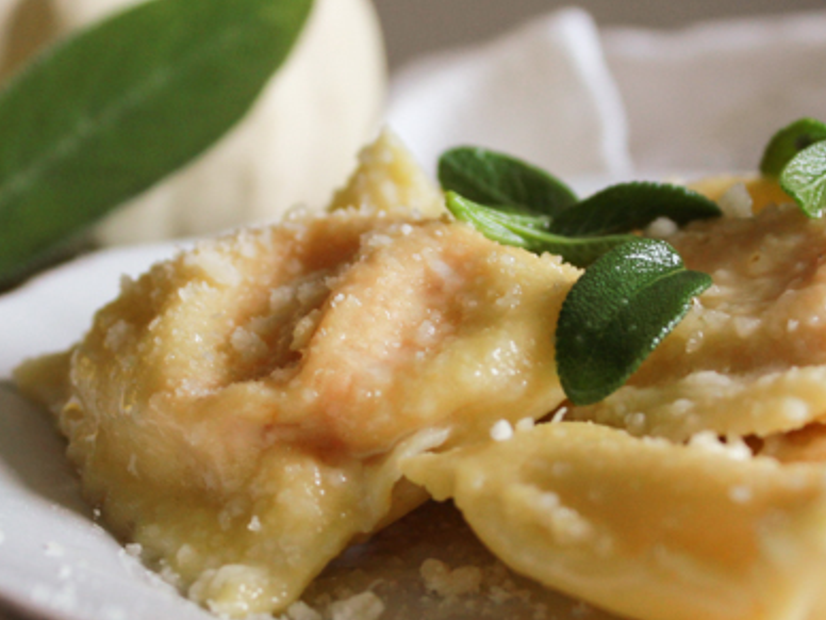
Q: Estimate depth: the spot at pixel (626, 273). In meters, please. Leave out the unit.
A: 0.186
Q: Need to know the nearer one: the sage sprig seen at (81, 135) or the ravioli seen at (294, 388).
A: ravioli
Q: The spot at pixel (648, 318) — depth? In meters, please. Leave out the unit.
A: 0.183
Q: How far away from the viewer does the spot at pixel (271, 454) sit? In meters, please. Leave out the unit.
A: 0.186
